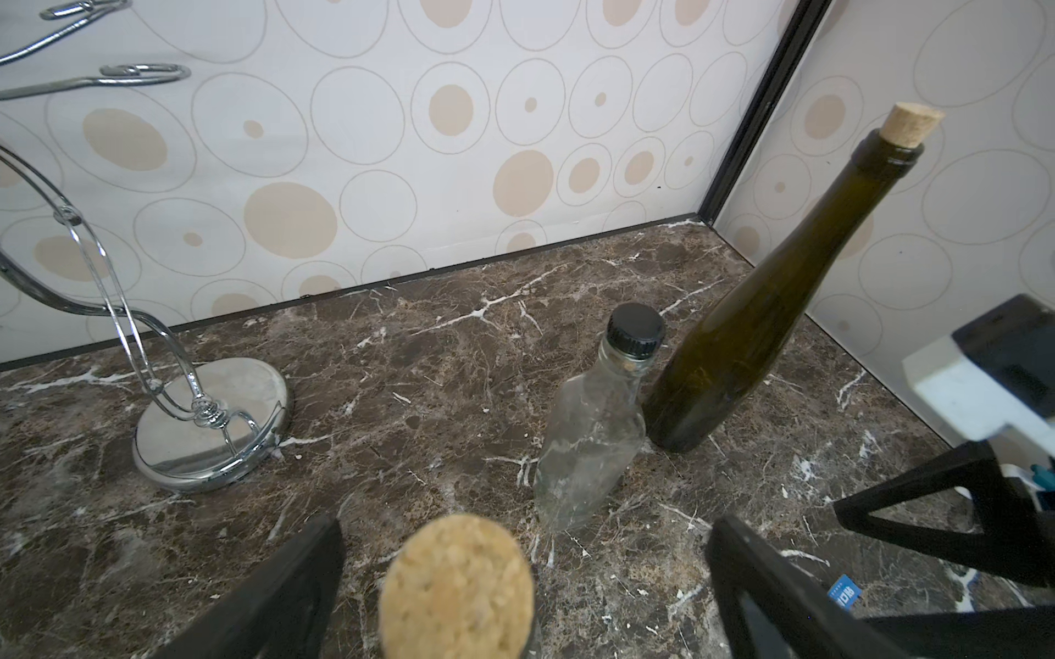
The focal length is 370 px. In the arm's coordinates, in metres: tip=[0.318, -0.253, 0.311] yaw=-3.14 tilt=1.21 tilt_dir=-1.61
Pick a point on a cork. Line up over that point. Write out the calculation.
Cork: at (457, 588)
Going straight down, the gripper lands at: (487, 641)
Offset right in the picture ≈ -0.013 m
Offset up in the picture ≈ -0.016 m (as if seen from straight overhead; perspective puts the point's pixel above the landing spot)
Picture right, in the arm's axes = (cos(yaw), sin(yaw)) = (cos(-3.14), sin(-3.14)) = (-1.000, -0.002)
Picture up, in the arm's axes = (-sin(yaw), cos(yaw)) = (0.002, -1.000)
Move = offset right × picture right + offset up × picture up = -0.013 × (-1.000, -0.002) + (-0.016) × (0.002, -1.000) = (0.013, 0.016) m
New position = tip + move = (0.318, -0.253) + (0.013, 0.016) = (0.331, -0.237) m
Distance to move = √(0.013² + 0.016²) = 0.021 m
Lined up already (within 0.02 m)? 0.021 ≥ 0.02, so no
